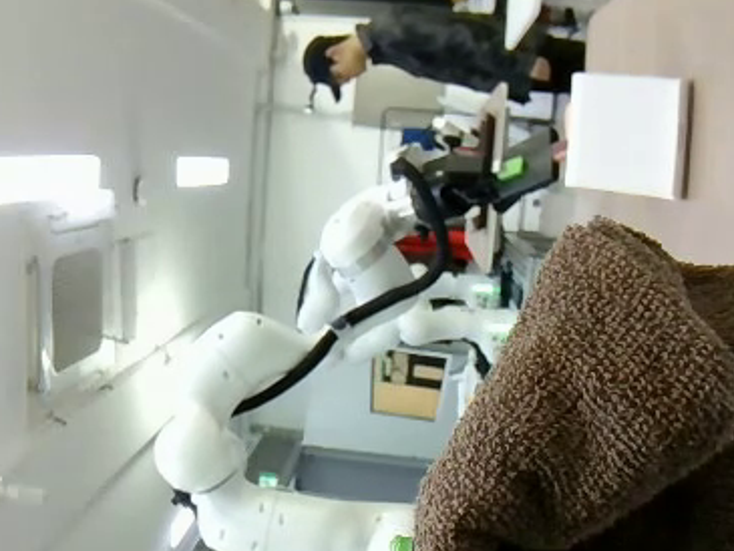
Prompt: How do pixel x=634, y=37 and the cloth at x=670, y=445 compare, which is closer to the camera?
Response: The cloth at x=670, y=445

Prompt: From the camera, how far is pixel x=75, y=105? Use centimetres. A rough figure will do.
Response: 298 centimetres

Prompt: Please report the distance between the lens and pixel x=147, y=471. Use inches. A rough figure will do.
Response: 158 inches

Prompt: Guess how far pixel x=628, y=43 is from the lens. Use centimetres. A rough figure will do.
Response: 79 centimetres

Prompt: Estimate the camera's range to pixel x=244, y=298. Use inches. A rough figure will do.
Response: 240 inches

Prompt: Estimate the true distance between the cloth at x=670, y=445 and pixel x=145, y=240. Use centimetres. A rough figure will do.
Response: 399 centimetres

